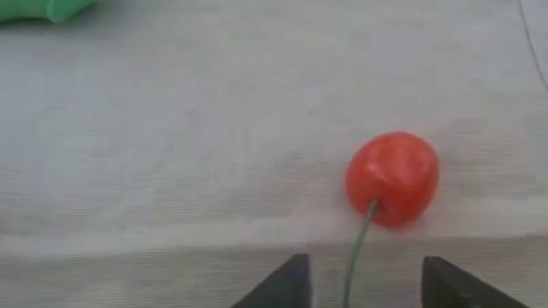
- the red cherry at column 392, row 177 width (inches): 1.0
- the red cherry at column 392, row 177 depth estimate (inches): 4.6
